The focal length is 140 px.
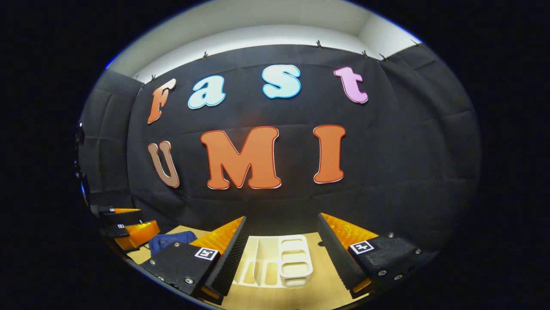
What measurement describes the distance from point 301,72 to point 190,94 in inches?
24.16

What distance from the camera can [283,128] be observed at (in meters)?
0.586

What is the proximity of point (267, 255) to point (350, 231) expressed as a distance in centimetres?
53.5

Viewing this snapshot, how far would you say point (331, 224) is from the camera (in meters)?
0.106

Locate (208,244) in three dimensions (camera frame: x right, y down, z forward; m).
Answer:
(-0.051, 0.074, 0.076)

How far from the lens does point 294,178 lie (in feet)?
2.000

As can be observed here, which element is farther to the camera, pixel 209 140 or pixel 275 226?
pixel 275 226

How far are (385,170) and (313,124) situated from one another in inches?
19.85

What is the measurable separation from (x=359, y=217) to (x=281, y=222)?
1.549ft

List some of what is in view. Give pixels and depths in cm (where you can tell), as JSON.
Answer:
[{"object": "table", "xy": [326, 267]}, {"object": "bookshelf", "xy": [279, 260], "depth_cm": 31.5}, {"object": "schoolbag", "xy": [171, 238]}]

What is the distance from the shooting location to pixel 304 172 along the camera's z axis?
60.9 centimetres

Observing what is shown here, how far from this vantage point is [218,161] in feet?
1.894

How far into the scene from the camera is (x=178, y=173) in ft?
1.954

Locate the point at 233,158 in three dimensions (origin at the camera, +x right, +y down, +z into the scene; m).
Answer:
(-0.181, -0.002, 0.578)

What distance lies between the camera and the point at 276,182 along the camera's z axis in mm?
603

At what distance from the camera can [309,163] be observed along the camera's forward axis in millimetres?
605
